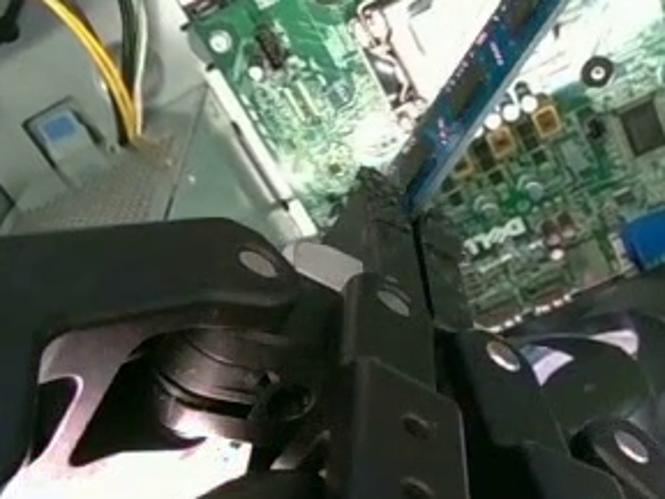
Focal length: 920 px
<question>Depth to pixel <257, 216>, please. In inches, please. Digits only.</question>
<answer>13.9</answer>
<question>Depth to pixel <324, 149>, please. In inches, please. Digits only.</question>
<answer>14.2</answer>
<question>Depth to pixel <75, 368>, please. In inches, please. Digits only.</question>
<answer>3.7</answer>
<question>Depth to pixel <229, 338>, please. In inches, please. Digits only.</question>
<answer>4.3</answer>
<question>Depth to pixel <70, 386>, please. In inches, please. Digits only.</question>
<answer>3.8</answer>
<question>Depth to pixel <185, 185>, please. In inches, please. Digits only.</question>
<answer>11.2</answer>
